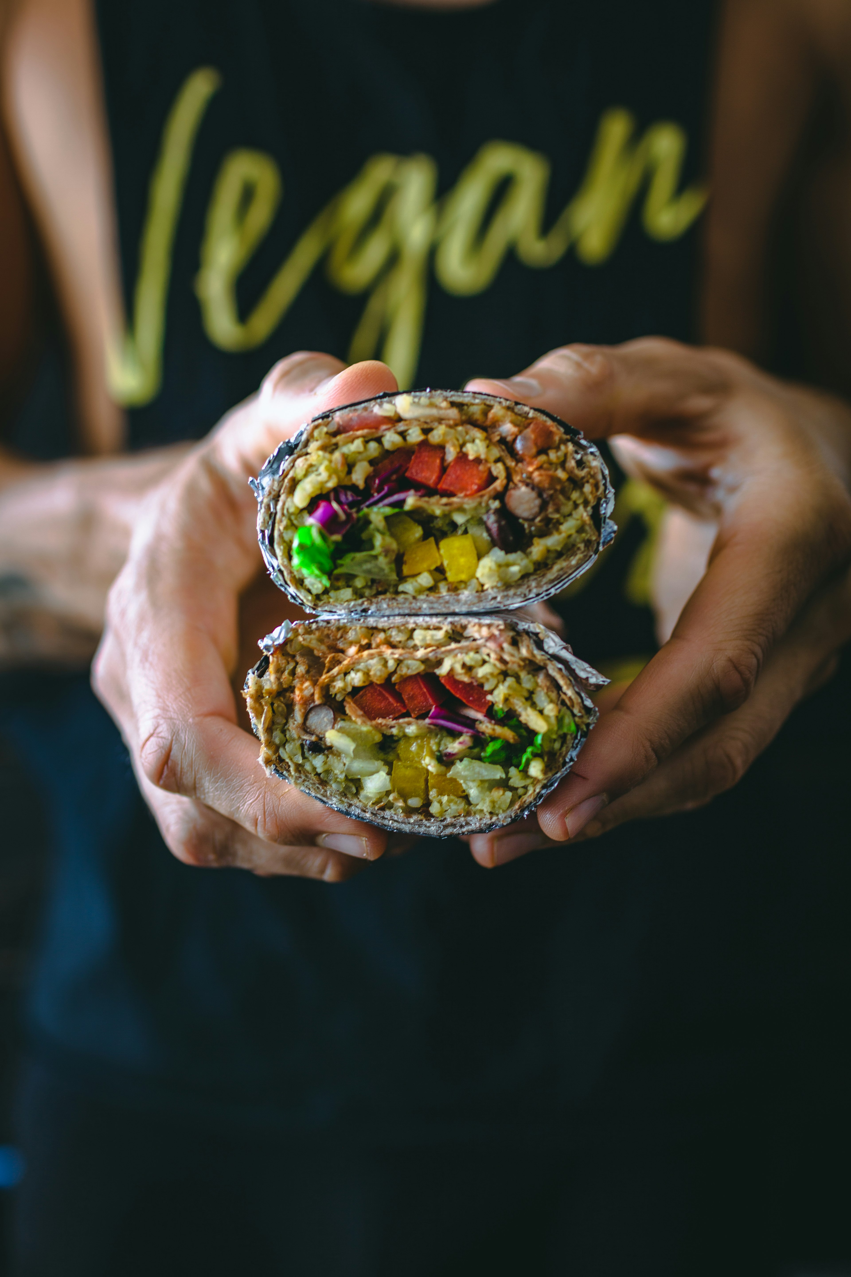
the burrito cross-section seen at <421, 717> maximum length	72 millimeters.
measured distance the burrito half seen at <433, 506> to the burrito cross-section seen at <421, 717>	45 millimeters.
